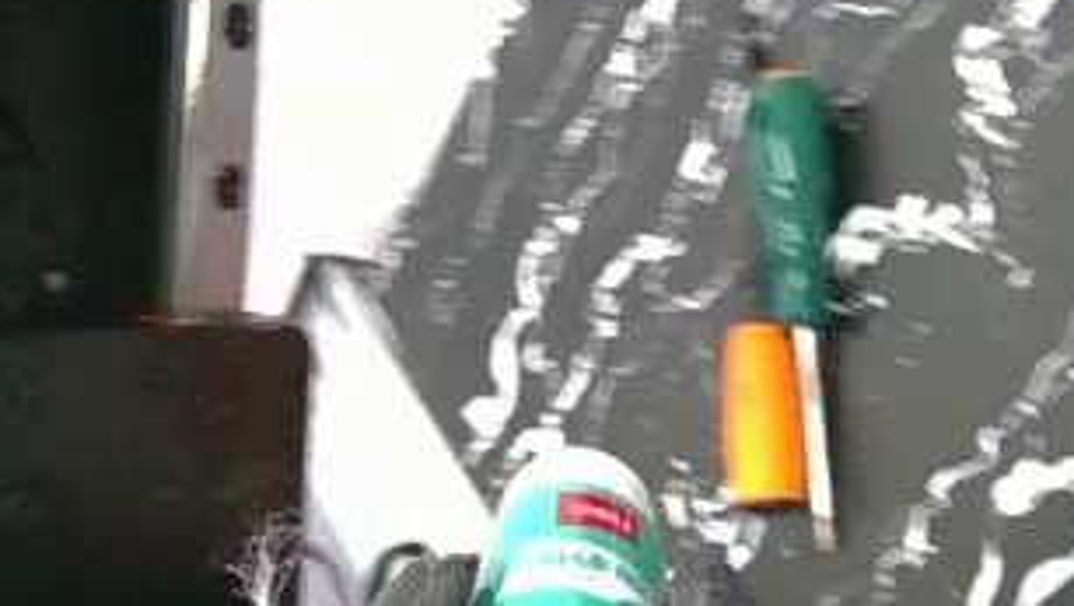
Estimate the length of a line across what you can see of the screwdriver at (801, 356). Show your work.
True span ≈ 15.7 cm
Opposite edges: (785, 69), (812, 531)
Span in the image = √((812 - 785)² + (531 - 69)²) = 463 px
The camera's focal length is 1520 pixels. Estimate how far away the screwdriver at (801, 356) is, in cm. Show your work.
Distance = focal length × true span / span in the image = 1520 × 15.7 / 463 = 51.5 cm
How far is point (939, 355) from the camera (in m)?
0.486
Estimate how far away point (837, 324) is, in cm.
52.0
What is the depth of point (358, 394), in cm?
76.3
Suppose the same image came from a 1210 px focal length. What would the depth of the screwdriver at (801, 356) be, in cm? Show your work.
Distance = focal length × true span / span in the image = 1210 × 15.7 / 463 = 41.0 cm
